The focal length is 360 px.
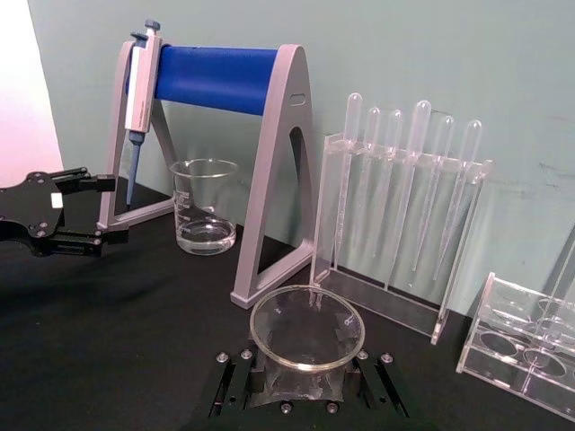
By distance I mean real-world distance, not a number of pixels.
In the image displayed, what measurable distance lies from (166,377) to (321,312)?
0.205m

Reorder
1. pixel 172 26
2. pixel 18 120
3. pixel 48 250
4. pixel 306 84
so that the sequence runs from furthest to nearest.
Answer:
pixel 18 120 > pixel 172 26 > pixel 306 84 > pixel 48 250

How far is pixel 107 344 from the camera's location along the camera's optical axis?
1.081 ft

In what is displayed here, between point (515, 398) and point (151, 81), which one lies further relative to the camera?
point (151, 81)

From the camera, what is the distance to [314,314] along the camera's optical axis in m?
0.162

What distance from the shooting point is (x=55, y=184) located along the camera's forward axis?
0.337 m

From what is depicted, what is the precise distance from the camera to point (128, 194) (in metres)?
0.469

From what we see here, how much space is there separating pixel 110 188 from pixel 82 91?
1.776 feet

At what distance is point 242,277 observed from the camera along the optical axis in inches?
15.22

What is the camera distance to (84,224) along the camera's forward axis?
22.00 inches

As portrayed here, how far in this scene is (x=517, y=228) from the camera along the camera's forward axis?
13.68 inches

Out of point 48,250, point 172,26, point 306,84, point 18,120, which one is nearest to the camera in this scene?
point 48,250

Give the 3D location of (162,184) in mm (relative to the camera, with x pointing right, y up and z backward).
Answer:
(-241, 61, -691)

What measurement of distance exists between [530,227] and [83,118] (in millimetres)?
880

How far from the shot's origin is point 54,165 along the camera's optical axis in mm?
942

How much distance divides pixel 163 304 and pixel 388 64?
14.03 inches

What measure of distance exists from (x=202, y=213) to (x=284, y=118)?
18.3 cm

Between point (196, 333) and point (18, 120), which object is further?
point (18, 120)

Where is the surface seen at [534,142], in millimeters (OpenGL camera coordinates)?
(226, 67, -319)

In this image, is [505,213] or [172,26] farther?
[172,26]

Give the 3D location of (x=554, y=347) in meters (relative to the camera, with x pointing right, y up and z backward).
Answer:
(0.264, -0.129, -0.344)

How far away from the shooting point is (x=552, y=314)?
340mm

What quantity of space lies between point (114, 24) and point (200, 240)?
457 millimetres
